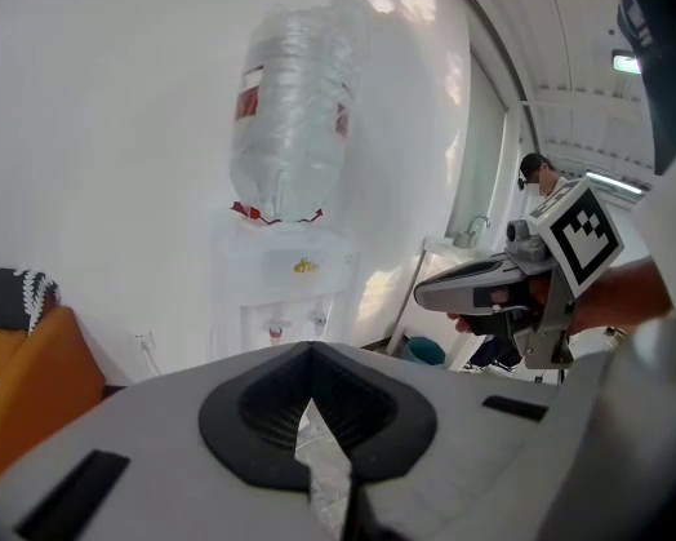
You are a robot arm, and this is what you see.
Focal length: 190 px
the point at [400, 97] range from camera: 63.1 centimetres.
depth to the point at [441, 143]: 88.1 centimetres.
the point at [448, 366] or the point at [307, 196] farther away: The point at [448, 366].
